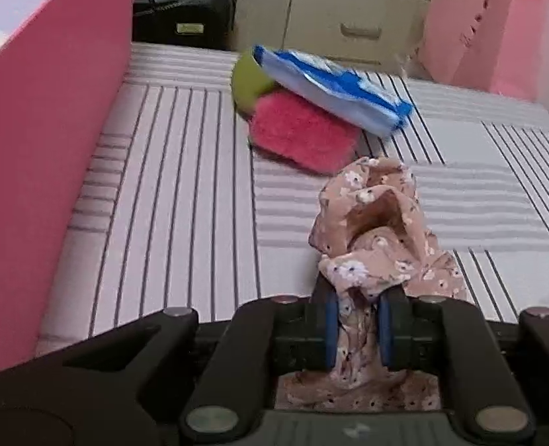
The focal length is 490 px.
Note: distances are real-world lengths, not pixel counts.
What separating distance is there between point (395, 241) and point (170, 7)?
30.21 inches

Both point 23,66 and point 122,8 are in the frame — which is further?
point 122,8

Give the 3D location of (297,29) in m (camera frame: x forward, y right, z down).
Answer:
(1.059, 0.044, -0.436)

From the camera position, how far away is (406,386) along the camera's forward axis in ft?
0.413

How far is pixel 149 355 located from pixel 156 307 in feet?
0.396

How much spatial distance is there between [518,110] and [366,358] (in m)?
0.342

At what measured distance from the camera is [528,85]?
657 mm

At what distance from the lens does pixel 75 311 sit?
7.48 inches

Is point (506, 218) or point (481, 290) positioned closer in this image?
point (481, 290)

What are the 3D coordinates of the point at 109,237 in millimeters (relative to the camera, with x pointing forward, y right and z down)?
(222, -77, 8)

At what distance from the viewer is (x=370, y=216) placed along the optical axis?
0.151 meters

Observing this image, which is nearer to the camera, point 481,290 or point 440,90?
point 481,290

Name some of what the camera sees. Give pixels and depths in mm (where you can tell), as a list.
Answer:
- floral cloth (381,229)
- pink box (16,163): 147 mm
- striped bed (189,177): 260 mm

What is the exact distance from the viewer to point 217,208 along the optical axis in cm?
24.7

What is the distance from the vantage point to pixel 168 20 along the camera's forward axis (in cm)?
79.4

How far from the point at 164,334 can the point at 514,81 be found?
716mm

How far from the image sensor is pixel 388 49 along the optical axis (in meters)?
1.113

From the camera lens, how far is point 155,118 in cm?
29.2
